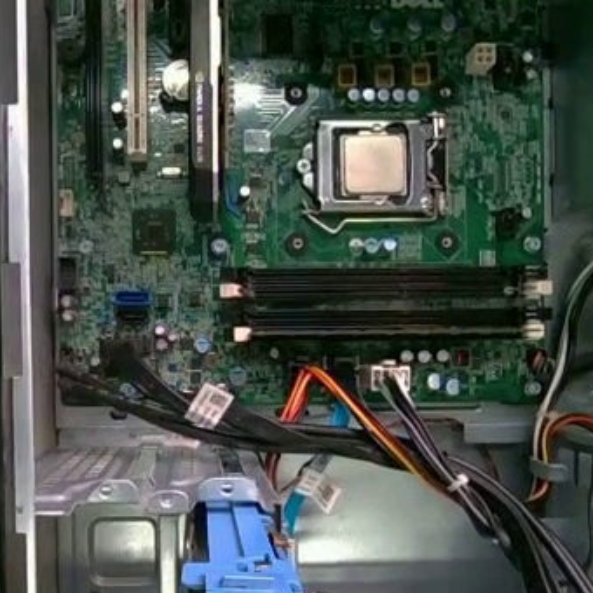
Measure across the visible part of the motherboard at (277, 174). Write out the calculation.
Real size ≈ 24.3 cm
Opposite edges: (58, 174), (545, 174)
Apparent size = 545 - 58 = 487 px
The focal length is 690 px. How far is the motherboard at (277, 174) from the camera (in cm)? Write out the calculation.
Distance from the camera = focal length * real size / apparent size = 690 * 24.3 / 487 = 34.4 cm
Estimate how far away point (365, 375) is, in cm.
32.7
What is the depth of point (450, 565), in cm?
36.5
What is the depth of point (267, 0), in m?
0.341
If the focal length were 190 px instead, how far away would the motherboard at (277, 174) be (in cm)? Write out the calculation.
Distance from the camera = focal length * real size / apparent size = 190 * 24.3 / 487 = 9.5 cm
